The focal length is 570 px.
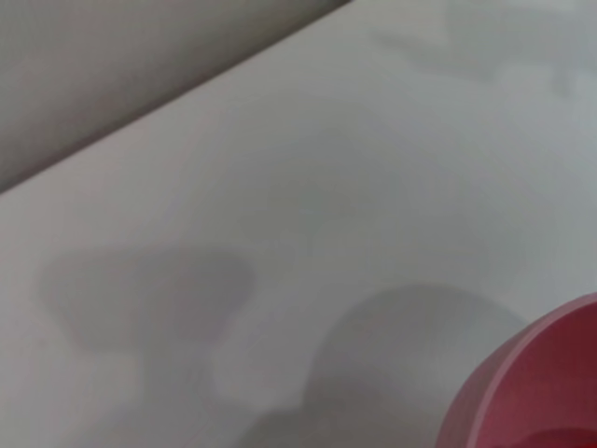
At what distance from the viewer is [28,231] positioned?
0.985 feet

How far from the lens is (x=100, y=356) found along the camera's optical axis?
0.899 feet

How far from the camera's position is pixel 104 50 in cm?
32.1

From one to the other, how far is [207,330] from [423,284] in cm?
11.7

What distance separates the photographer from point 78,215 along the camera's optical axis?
12.09 inches

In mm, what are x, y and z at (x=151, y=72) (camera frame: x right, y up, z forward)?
(-89, 98, 362)

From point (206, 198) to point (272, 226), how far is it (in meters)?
0.041

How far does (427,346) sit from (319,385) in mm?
60

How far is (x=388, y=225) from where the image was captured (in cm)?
32.1

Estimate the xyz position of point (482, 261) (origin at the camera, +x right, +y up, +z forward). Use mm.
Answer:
(105, -20, 316)

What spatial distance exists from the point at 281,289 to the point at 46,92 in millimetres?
169

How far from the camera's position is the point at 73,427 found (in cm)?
25.9

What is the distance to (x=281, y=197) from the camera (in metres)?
0.323

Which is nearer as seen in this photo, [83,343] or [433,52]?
[83,343]

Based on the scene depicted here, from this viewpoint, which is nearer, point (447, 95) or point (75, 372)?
point (75, 372)

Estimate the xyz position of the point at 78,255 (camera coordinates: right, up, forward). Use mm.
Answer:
(-111, -15, 297)

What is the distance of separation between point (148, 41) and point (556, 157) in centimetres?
25.6

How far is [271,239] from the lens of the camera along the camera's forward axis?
0.310 m

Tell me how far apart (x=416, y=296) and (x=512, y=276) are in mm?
56

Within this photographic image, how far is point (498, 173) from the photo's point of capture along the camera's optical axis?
343 mm
